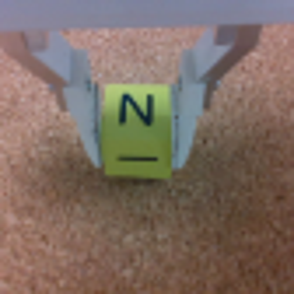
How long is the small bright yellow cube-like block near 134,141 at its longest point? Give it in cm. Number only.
4.5

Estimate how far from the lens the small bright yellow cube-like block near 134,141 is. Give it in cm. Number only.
17.4

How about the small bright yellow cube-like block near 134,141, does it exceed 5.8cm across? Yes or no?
no

